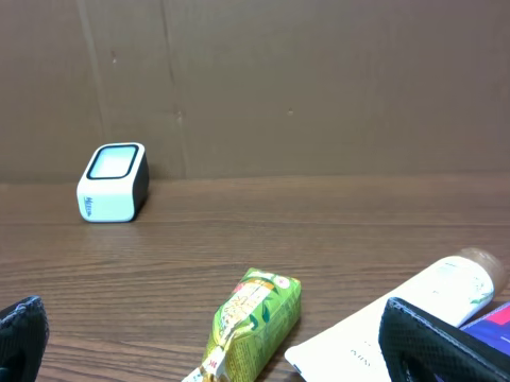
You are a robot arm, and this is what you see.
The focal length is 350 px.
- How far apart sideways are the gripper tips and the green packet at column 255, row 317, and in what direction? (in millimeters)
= 33 right
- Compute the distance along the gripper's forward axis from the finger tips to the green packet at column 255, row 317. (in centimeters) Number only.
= 12.7
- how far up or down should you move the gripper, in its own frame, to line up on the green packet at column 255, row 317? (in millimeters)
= 127 down
